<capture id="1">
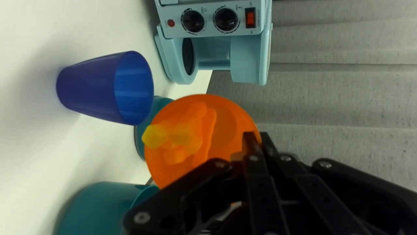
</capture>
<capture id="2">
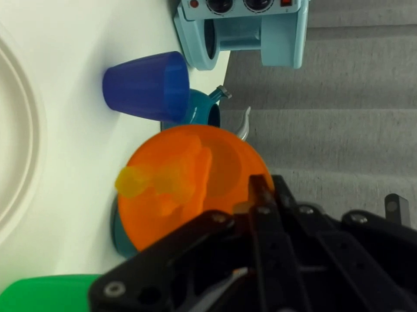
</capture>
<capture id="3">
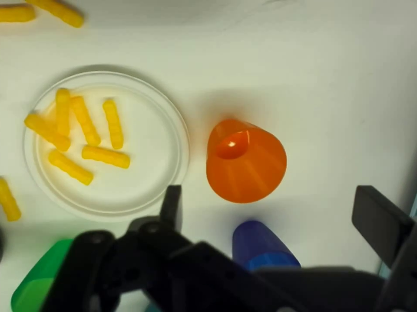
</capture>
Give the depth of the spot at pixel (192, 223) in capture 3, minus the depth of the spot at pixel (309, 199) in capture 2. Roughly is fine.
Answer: -556 mm
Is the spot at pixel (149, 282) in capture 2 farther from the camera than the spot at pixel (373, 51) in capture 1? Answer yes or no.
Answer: no
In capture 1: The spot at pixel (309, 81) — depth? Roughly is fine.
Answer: 1118 mm
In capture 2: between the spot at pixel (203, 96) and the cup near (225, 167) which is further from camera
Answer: the spot at pixel (203, 96)
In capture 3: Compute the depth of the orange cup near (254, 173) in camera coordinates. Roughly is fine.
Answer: 316 mm
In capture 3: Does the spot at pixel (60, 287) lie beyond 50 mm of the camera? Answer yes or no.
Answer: yes
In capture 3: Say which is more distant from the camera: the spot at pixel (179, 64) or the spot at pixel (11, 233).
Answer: the spot at pixel (11, 233)
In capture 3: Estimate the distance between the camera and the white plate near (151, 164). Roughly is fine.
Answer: 375 mm
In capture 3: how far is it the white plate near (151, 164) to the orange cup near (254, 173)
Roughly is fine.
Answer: 129 mm
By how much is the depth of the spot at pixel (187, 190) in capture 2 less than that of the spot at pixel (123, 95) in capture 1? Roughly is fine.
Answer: 116 mm
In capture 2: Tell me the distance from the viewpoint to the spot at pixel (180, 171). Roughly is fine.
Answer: 176 mm
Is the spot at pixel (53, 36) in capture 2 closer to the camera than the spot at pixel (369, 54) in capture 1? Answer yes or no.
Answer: yes
